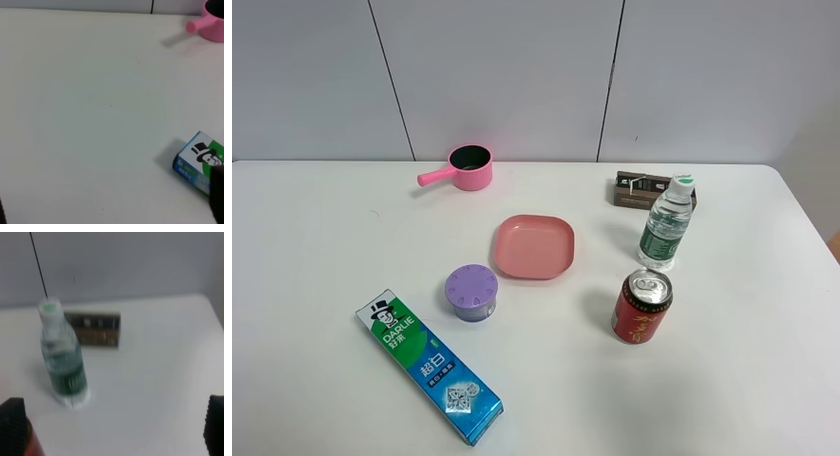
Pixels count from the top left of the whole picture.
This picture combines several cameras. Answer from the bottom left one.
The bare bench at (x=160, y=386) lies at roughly 49.3 cm from the camera.
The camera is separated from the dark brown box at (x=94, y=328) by 56.4 cm.
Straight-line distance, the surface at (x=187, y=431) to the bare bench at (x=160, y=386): 9.0 cm.
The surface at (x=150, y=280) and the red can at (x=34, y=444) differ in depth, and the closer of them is the red can at (x=34, y=444).
